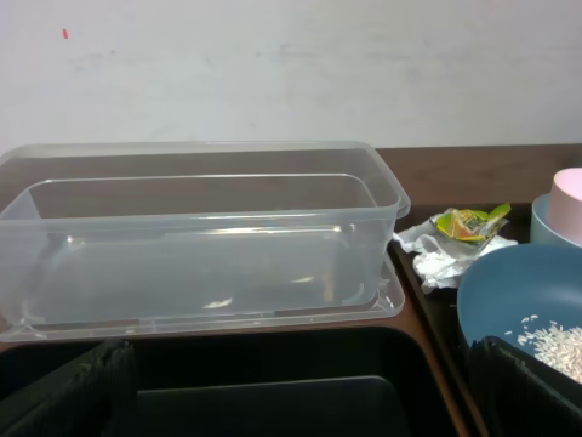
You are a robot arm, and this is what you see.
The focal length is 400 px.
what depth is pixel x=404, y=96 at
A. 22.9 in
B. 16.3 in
A. 22.9 in
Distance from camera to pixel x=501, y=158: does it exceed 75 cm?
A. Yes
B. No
B. No
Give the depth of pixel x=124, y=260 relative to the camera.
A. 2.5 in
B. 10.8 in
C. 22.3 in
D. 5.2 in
B. 10.8 in
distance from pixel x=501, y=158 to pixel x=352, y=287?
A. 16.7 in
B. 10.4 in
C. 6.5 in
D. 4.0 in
A. 16.7 in
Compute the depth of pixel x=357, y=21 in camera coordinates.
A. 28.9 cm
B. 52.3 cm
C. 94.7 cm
B. 52.3 cm
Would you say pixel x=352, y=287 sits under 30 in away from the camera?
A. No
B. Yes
B. Yes
